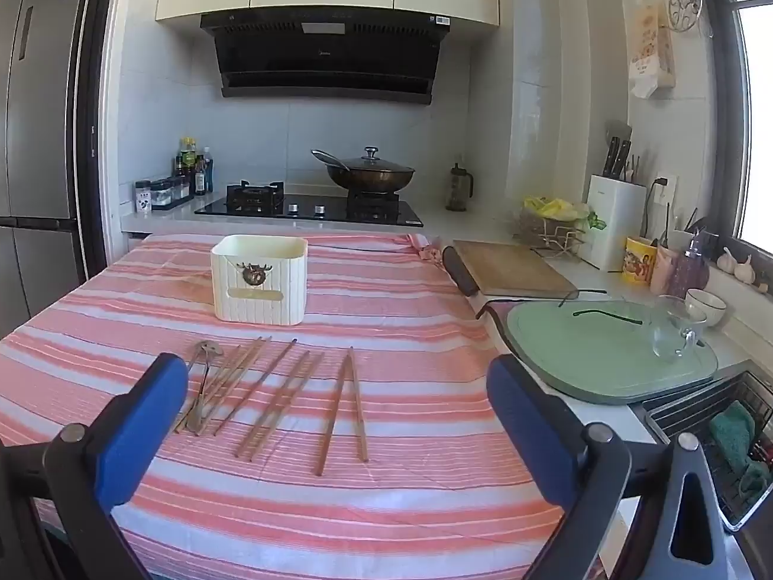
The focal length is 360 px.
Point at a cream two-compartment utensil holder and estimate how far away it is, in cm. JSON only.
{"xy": [258, 271], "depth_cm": 58.6}
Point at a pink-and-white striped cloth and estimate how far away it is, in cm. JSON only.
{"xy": [445, 517], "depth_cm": 25.9}
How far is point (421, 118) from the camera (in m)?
1.48
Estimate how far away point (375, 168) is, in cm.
118.1
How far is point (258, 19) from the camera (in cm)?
106.2
